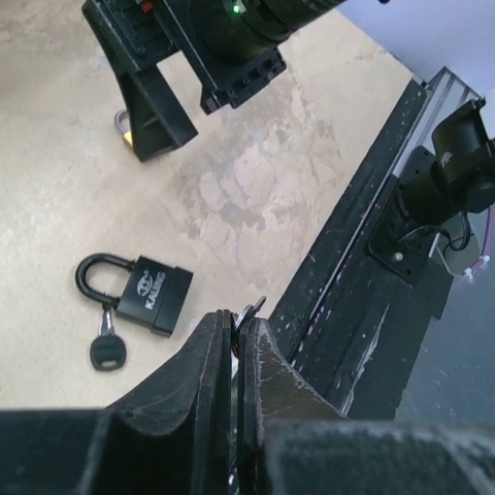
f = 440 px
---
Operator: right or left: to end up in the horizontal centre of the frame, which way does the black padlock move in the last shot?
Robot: right
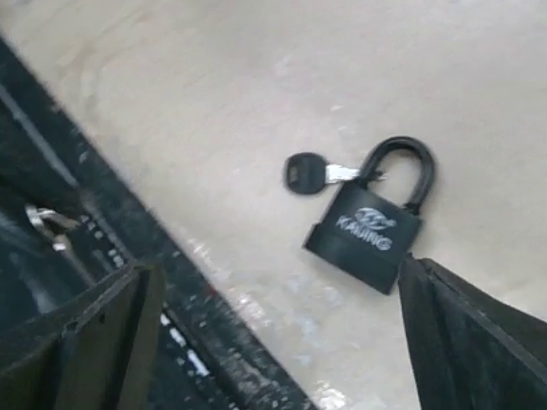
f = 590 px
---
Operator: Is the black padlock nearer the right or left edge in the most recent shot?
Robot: right
